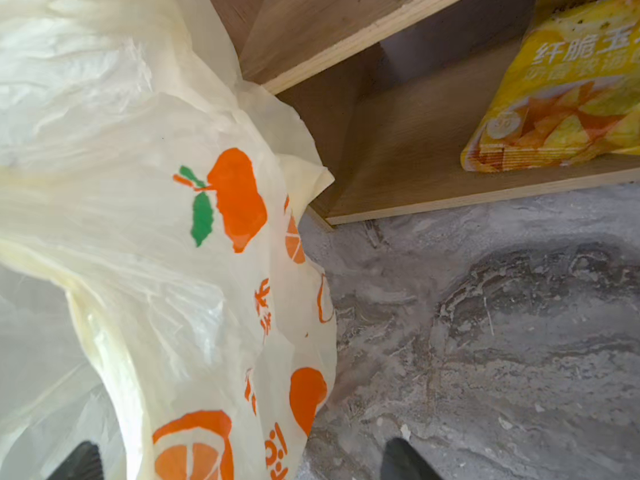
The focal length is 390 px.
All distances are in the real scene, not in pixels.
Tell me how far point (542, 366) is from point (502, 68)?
0.733 feet

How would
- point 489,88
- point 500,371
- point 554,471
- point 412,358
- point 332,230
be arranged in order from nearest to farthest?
point 554,471, point 500,371, point 412,358, point 489,88, point 332,230

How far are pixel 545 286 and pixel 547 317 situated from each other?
0.064 feet

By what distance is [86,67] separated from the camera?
0.360ft

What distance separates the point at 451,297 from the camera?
30.7 centimetres

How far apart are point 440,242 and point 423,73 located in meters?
0.177

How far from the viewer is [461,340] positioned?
28.8cm

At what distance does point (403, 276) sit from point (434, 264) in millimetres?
26

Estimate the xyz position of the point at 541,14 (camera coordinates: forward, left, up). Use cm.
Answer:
(33.6, -16.3, 16.1)

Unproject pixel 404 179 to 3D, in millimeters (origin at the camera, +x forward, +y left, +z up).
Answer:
(360, -69, 50)

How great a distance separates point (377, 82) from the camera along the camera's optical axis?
449mm

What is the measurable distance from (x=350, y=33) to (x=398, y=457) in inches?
7.84

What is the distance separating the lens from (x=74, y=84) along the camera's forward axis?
0.107 meters

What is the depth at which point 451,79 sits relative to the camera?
0.384m

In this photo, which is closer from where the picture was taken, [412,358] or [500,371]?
[500,371]

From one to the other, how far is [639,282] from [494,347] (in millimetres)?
79

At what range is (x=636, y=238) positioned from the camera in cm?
26.6

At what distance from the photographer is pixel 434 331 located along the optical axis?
0.301 m

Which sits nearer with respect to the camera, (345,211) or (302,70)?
(302,70)

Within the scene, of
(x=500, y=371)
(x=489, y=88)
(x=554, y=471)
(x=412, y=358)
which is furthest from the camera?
(x=489, y=88)

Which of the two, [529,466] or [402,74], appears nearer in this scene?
[529,466]

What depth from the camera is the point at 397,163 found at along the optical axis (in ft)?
1.229
